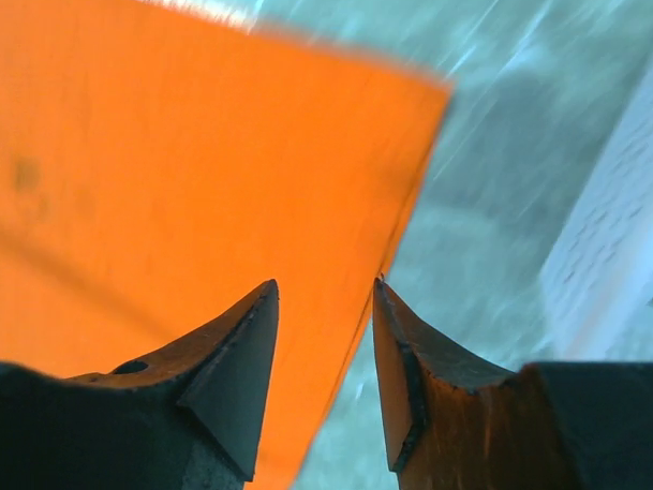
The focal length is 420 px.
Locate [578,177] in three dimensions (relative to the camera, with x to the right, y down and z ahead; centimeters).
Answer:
(14.0, -3.7, 22.7)

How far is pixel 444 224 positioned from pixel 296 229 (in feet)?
0.28

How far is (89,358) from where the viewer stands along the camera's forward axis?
286 millimetres

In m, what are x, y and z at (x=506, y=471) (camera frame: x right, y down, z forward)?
(0.017, 0.022, 0.040)

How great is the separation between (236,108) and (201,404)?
0.589 ft

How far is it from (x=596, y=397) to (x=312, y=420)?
29.5cm

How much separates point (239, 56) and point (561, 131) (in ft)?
0.56

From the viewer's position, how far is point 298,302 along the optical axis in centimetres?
26.4

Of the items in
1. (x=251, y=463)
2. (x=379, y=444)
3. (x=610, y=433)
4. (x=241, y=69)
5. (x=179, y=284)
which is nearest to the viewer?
(x=610, y=433)

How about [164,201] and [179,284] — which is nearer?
[164,201]

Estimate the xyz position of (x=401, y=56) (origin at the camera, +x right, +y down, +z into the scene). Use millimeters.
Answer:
(38, -94, 207)

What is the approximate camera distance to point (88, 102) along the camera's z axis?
0.725 feet

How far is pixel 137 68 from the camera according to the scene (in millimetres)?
214

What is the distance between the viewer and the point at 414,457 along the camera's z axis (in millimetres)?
70

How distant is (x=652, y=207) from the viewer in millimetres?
227

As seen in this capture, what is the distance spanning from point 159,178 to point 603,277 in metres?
0.26

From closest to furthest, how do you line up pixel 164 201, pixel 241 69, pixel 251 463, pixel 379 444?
pixel 251 463
pixel 241 69
pixel 164 201
pixel 379 444

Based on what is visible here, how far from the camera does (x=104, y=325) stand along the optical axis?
0.902 feet

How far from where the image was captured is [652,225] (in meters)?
0.23

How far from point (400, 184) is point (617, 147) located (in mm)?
117

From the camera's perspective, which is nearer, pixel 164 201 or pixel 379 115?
pixel 379 115

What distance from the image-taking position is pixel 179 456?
2.56 inches

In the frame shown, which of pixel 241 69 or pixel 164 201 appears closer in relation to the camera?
pixel 241 69
